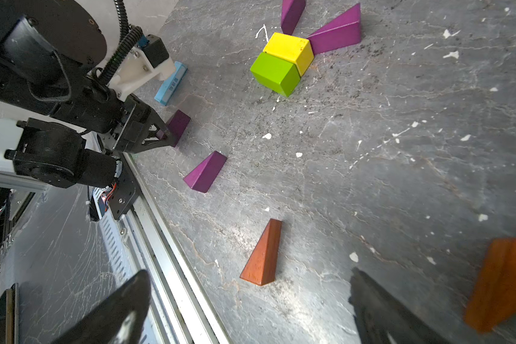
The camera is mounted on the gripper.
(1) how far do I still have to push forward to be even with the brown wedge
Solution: about 3.0 in
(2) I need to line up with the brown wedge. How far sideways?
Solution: right: 0.4 in
